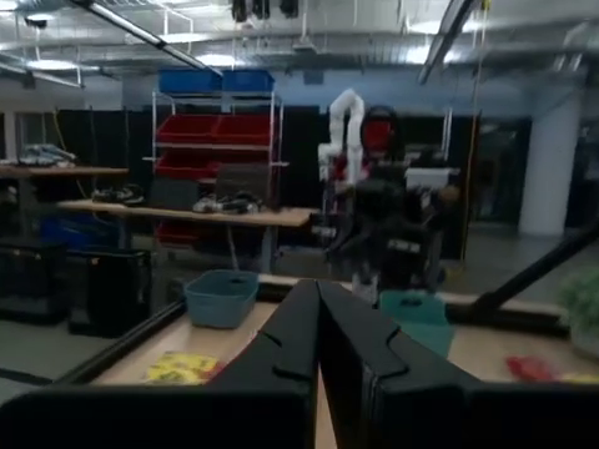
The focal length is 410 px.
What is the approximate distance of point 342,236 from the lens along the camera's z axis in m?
0.601

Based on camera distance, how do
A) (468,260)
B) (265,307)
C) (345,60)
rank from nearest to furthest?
(265,307) → (468,260) → (345,60)

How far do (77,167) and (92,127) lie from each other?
90.9cm

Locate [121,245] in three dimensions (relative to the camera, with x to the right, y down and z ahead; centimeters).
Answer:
(-140.4, 16.3, 310.3)

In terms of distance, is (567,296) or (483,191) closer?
(567,296)

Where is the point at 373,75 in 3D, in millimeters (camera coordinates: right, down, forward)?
(823, -1666, 4584)

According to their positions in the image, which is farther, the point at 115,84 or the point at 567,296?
the point at 115,84

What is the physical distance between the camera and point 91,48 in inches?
180.16

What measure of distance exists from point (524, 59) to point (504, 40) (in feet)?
1.364

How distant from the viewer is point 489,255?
14.083ft

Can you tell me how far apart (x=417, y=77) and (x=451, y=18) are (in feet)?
2.873

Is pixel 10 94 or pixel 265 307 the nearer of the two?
pixel 265 307

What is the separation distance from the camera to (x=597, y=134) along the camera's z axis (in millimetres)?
4560

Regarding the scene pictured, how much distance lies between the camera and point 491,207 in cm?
473.6

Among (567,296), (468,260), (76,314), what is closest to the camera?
(567,296)

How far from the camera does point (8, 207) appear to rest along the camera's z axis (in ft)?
10.773

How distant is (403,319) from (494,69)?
185.00 inches

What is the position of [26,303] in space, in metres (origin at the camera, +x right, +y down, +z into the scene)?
(-1.799, 0.523, 2.536)

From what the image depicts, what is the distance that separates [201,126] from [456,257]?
8.766 ft

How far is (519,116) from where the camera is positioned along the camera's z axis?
4577 millimetres

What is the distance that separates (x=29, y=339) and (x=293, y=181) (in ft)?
7.644

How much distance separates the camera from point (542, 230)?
469.4 centimetres

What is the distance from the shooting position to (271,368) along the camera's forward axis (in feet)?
0.200
